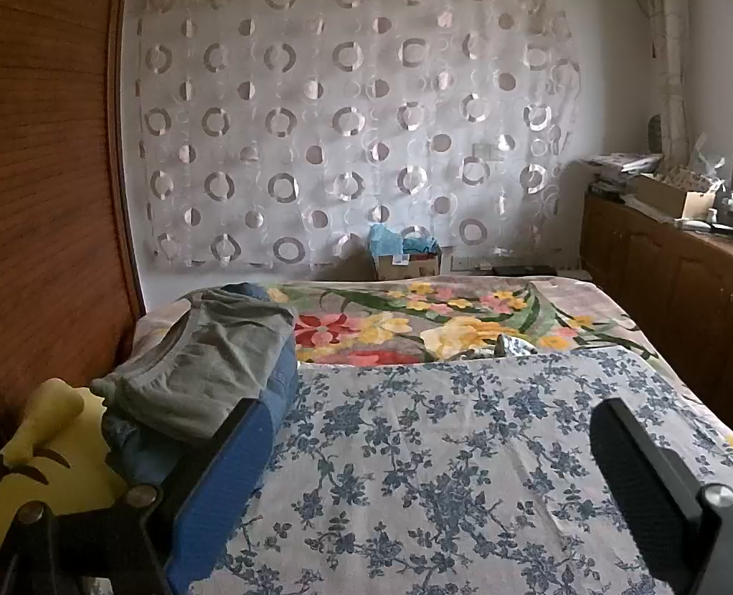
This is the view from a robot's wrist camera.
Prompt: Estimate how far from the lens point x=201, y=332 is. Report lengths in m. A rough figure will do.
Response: ~0.47 meters.

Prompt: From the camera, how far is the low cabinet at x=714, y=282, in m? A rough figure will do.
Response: ~1.31 meters.

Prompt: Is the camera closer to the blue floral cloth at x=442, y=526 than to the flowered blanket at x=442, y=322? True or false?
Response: True.

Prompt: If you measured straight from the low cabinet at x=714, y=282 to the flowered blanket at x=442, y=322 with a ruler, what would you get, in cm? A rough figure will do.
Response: ~110 centimeters.

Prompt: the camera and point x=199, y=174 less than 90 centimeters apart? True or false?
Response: False.

